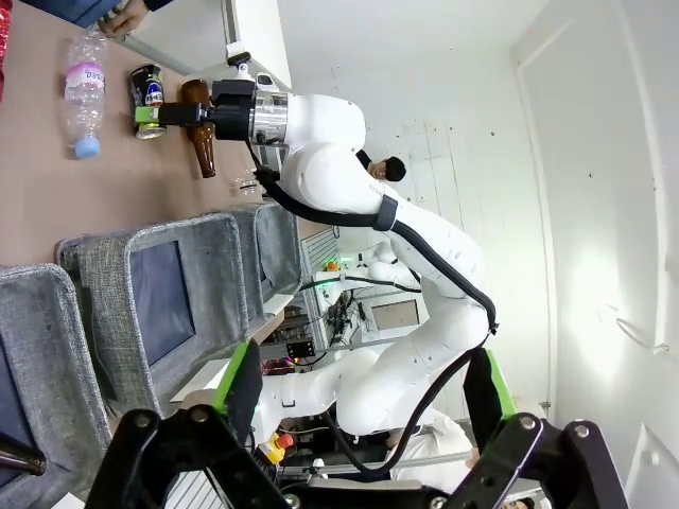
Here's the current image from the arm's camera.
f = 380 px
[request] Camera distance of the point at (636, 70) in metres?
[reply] 1.21 meters
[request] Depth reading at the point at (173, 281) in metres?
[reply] 0.57 meters
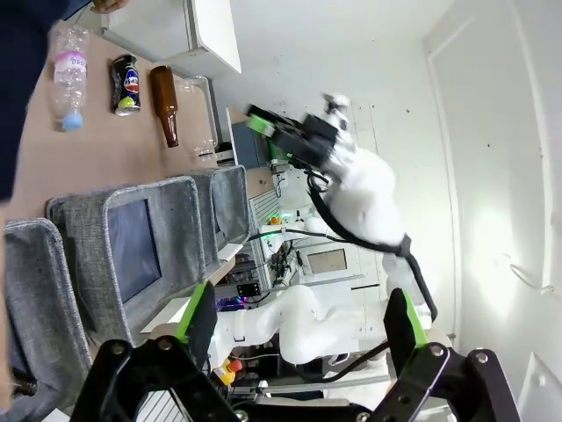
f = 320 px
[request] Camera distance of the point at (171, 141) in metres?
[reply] 0.69 meters
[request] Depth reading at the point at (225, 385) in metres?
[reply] 0.99 meters
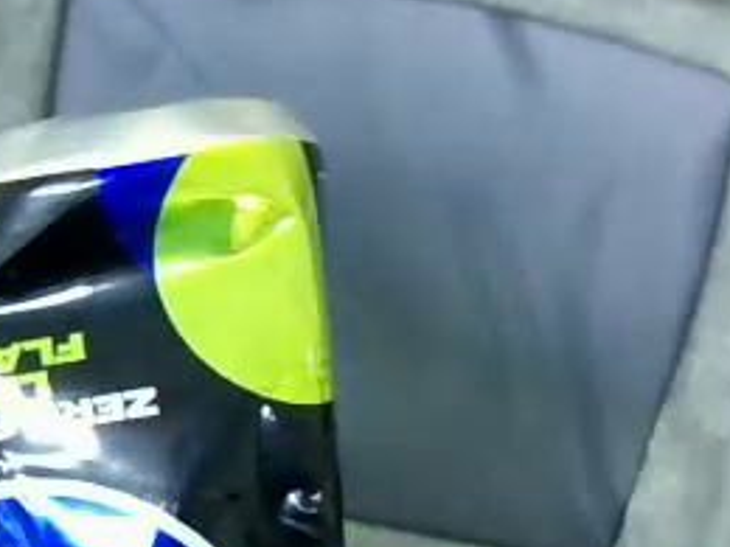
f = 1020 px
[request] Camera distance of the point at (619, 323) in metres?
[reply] 0.31 meters
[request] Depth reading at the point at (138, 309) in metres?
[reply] 0.10 meters
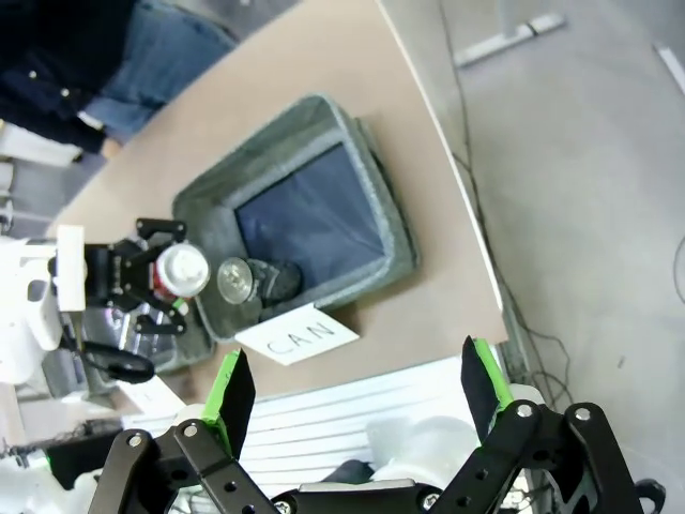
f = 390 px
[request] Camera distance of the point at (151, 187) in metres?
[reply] 0.72 meters
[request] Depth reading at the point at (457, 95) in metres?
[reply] 1.23 meters
